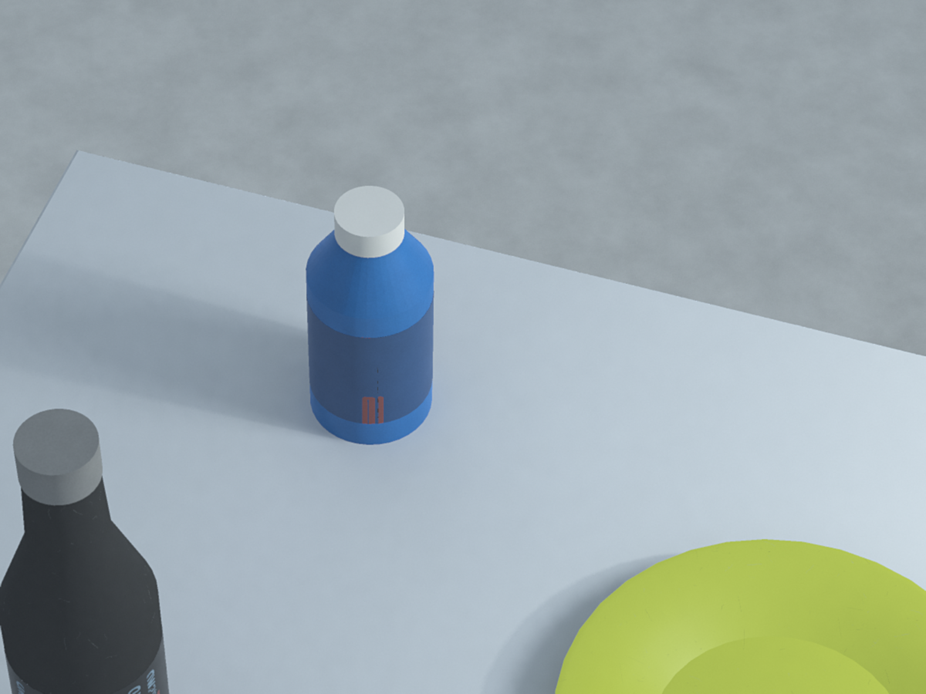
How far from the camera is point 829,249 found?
2.702m

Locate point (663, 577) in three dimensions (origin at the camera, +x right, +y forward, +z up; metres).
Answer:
(0.086, 1.256, -0.099)

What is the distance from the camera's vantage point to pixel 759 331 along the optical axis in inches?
54.01

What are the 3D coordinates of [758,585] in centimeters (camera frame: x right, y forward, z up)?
(12.7, 126.0, -10.3)

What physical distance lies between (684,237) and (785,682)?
1493 mm

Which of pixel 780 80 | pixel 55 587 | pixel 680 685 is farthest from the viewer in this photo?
pixel 780 80

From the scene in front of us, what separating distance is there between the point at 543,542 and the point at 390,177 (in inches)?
58.56

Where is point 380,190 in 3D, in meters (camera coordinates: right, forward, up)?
(-0.035, 1.256, 0.067)

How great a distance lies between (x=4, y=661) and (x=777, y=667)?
0.328 m

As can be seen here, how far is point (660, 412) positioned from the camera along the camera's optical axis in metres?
1.338

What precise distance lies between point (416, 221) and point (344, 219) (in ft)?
4.832

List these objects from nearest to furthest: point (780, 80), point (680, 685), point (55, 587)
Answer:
point (55, 587) < point (680, 685) < point (780, 80)

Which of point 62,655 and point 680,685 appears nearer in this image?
point 62,655

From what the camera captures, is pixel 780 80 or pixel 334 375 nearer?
pixel 334 375

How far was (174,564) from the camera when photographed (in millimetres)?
1278

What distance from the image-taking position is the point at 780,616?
1.256 meters

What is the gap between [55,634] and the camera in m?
1.070

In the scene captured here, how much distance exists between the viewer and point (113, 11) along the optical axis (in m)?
2.895

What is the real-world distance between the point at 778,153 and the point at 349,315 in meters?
1.571

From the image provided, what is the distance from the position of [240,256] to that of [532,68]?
1483 millimetres

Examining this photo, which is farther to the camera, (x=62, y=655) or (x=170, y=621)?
(x=170, y=621)

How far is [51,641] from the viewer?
107.2 cm

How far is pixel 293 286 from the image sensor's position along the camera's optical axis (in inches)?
54.54
